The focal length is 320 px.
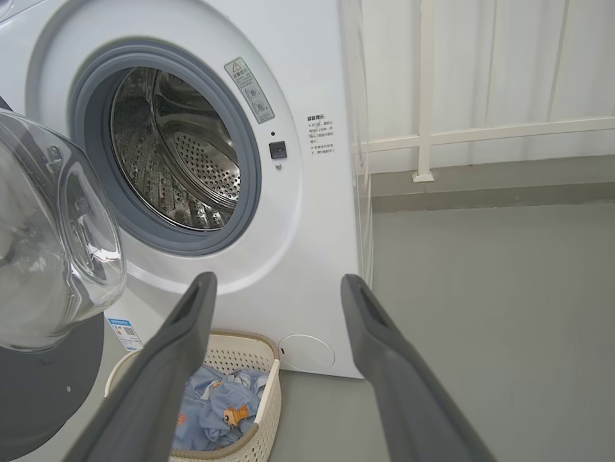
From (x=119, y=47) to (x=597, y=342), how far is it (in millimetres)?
928

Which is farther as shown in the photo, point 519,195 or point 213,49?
point 519,195

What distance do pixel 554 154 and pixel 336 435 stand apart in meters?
1.24

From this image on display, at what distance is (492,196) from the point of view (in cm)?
111.0

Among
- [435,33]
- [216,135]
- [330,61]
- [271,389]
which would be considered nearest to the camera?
[330,61]

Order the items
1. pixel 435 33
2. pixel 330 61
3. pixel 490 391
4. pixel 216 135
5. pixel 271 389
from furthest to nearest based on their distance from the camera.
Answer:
pixel 435 33
pixel 216 135
pixel 490 391
pixel 271 389
pixel 330 61

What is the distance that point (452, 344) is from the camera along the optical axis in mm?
658

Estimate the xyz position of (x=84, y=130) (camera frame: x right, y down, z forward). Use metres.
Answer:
(-0.351, -0.159, 0.453)

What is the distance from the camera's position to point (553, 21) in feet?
3.10

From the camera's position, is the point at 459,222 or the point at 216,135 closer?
the point at 216,135

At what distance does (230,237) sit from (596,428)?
2.022 feet

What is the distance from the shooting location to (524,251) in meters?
0.90

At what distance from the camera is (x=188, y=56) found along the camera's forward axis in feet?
1.24

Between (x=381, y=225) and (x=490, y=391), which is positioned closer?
(x=490, y=391)

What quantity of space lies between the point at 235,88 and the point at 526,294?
75.8 cm

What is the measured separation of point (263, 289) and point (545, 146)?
3.957 feet

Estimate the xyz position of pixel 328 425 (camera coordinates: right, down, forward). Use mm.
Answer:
(35, 333, 538)

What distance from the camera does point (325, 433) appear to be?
1.729 ft

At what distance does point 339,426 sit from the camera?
21.05 inches

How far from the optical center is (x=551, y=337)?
2.110ft

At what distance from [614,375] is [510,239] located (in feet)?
1.48

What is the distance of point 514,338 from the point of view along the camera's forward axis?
0.65m

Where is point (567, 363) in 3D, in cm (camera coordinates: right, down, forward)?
(45.4, 23.2, 58.9)
